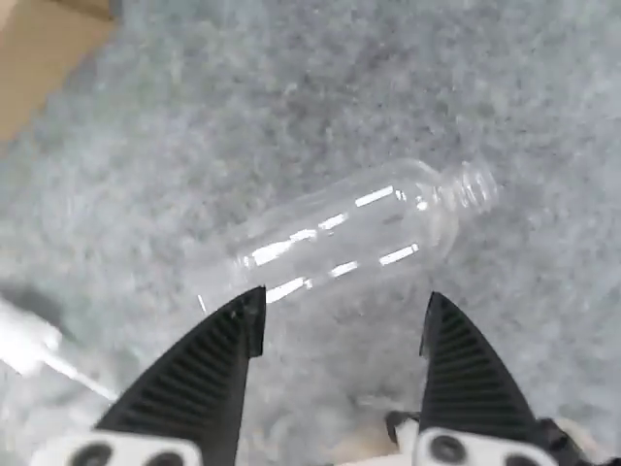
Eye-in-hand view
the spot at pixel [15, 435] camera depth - 9.5 inches
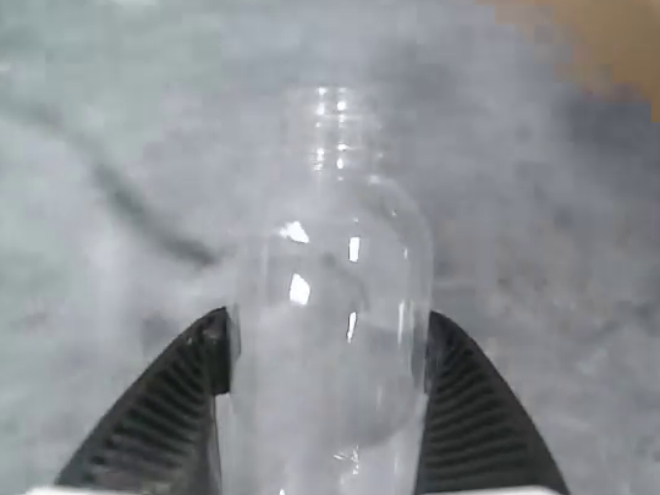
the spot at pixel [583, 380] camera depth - 6.7 inches
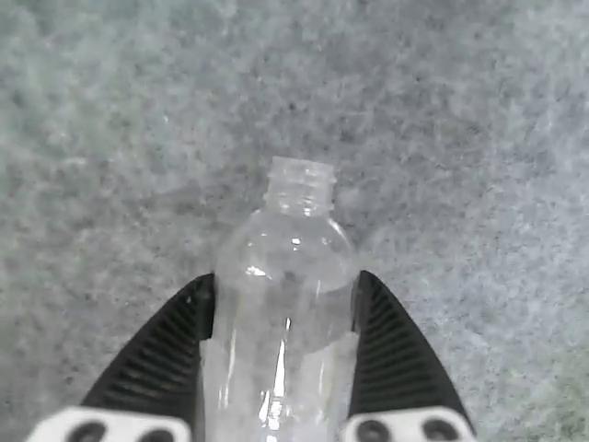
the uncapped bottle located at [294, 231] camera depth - 5.2 inches
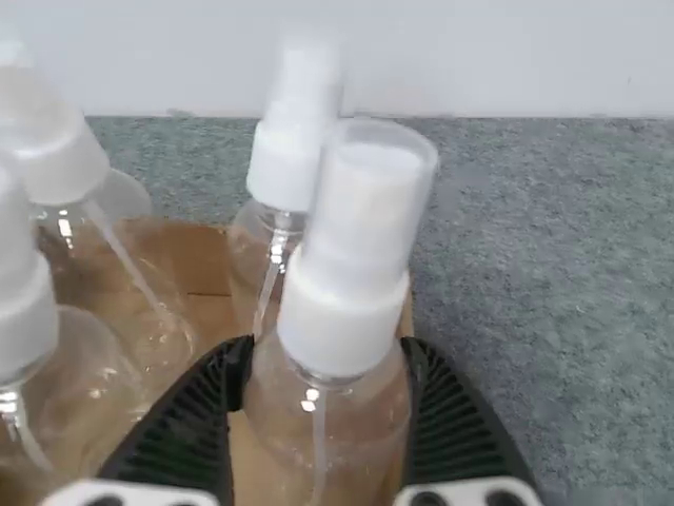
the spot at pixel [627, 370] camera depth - 9.7 inches
